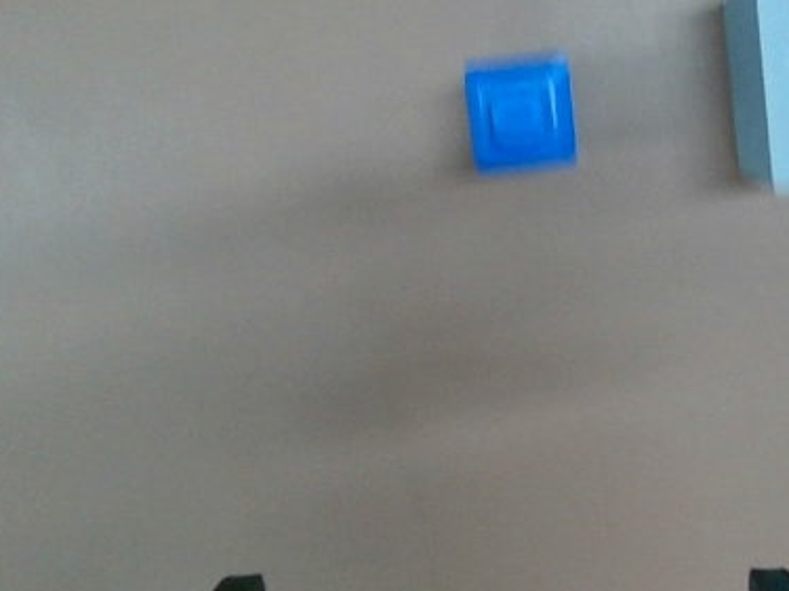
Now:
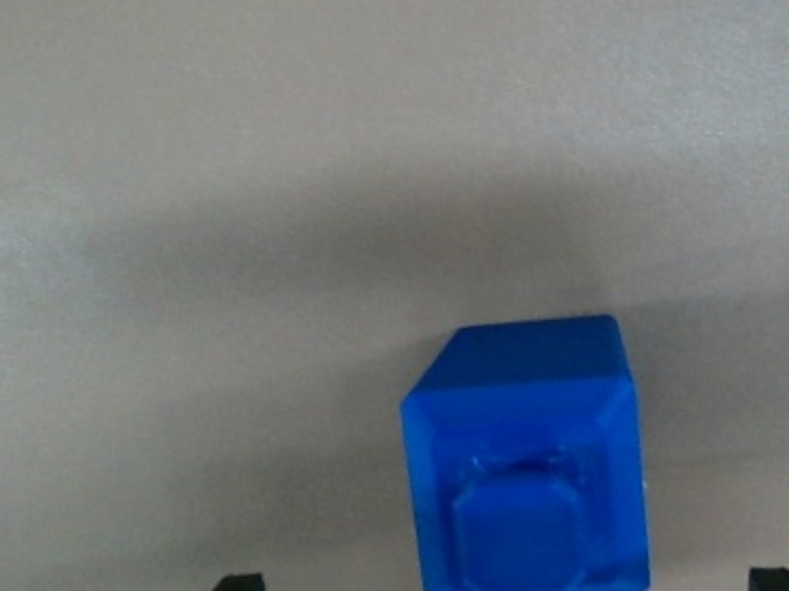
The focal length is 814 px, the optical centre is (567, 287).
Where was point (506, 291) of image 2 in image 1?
[506, 53]
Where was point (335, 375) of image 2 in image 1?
[416, 101]
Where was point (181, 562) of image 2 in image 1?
[333, 208]
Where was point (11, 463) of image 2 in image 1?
[240, 155]
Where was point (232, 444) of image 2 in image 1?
[360, 141]
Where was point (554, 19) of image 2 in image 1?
out of view
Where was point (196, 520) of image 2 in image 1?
[341, 184]
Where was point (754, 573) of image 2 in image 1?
on the gripper
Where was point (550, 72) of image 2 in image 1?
out of view
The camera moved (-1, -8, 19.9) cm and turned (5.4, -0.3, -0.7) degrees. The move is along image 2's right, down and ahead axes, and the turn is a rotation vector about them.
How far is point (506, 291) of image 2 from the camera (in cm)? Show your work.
In image 1: (506, 53)
Lens distortion: small
Corrected for the turn = (506, 53) rotated by (-5.4, 0.3, 0.7) degrees = (514, 133)
Parallax in y = 133 - 291 = -158 px
Pixels from centre = 133 - 287 = -154 px
Depth = (focal length · move down - pixels from centre · move ahead) / parallax = (814 · (-8) - (-154) · 19.9) / (-158) = (-6512 - (-3064.6)) / (-158) = -3447.4 / (-158) = 21.8 cm
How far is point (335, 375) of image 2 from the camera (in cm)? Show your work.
In image 1: (416, 101)
Lens distortion: small
Corrected for the turn = (416, 101) rotated by (-5.4, 0.3, 0.7) degrees = (425, 179)
Parallax in y = 179 - 375 = -196 px
Pixels from centre = 179 - 287 = -108 px
Depth = (focal length · move down - pixels from centre · move ahead) / parallax = (814 · (-8) - (-108) · 19.9) / (-196) = (-6512 - (-2149.2)) / (-196) = -4362.8 / (-196) = 22.3 cm
